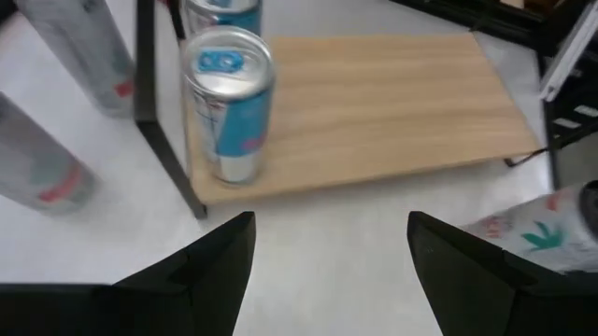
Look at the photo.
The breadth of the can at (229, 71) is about 4.5 cm.
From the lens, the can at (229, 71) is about 16.8 cm away.
